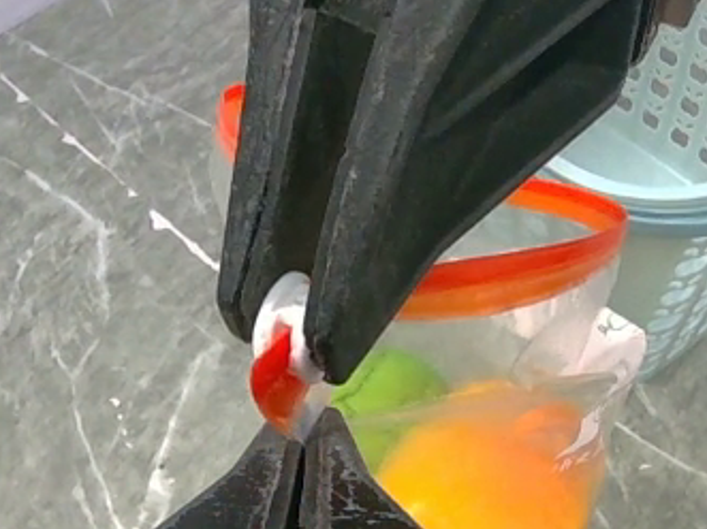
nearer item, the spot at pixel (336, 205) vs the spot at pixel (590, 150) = spot at pixel (336, 205)
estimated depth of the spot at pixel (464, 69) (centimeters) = 11.9
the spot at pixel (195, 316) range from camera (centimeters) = 50.1
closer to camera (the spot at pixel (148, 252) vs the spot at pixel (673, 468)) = spot at pixel (673, 468)
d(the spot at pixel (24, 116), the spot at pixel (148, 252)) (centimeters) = 19.0
